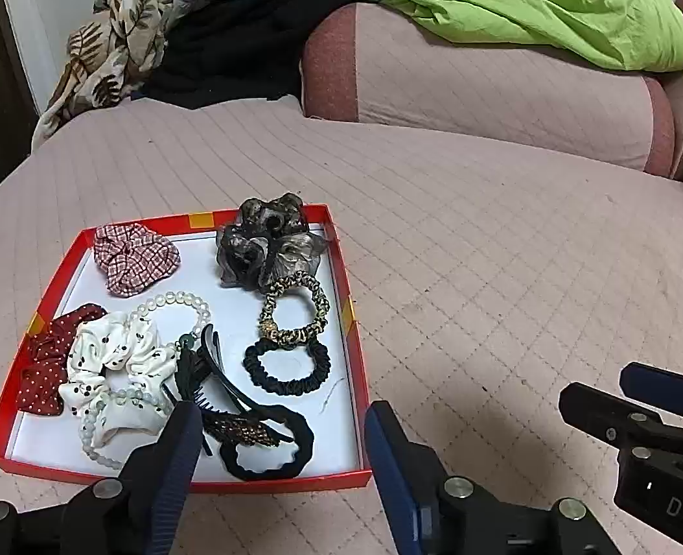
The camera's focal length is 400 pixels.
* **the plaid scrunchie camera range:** 31.4 cm
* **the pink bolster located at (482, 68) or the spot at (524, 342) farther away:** the pink bolster located at (482, 68)
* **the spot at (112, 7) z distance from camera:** 59.4 cm
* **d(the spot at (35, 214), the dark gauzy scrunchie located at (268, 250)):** 39.4 cm
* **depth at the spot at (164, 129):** 59.5 cm
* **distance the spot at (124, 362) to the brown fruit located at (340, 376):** can't see any brown fruit
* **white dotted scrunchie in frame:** yes
